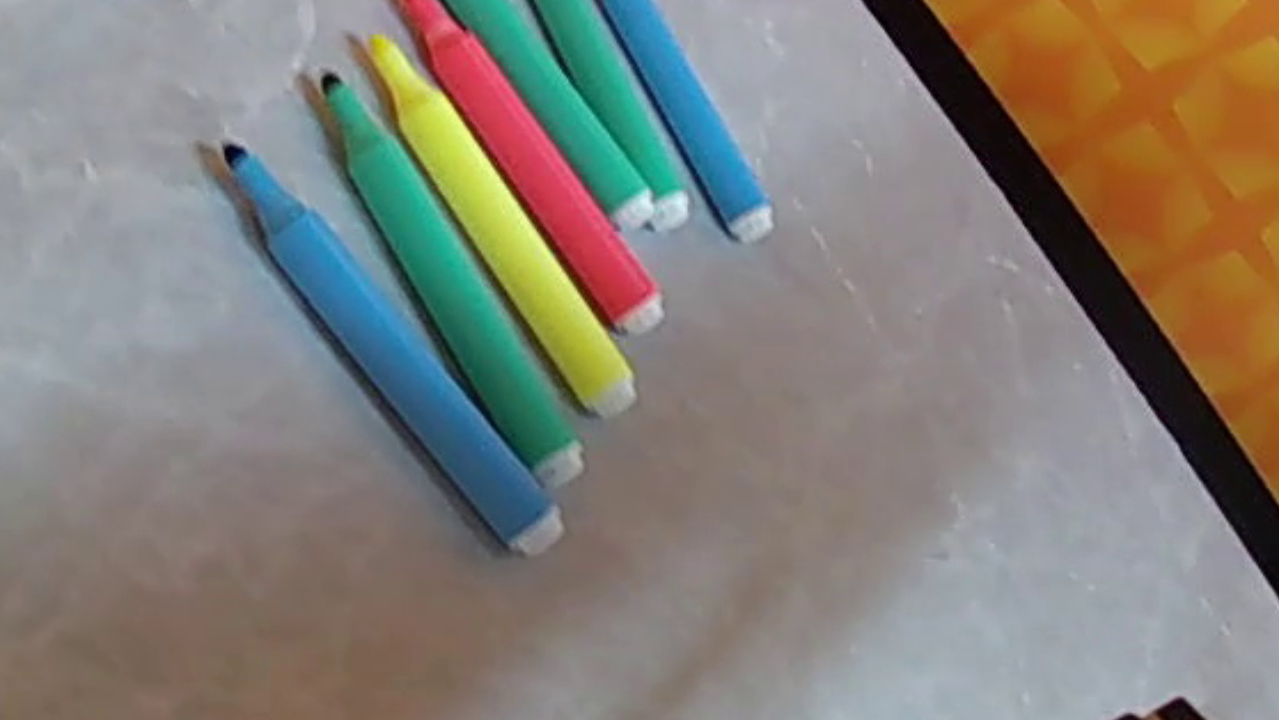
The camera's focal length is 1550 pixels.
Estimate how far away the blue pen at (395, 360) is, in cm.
37.2
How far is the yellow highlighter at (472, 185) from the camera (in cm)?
42.3
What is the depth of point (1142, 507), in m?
0.620
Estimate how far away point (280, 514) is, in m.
0.322
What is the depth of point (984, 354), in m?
0.583
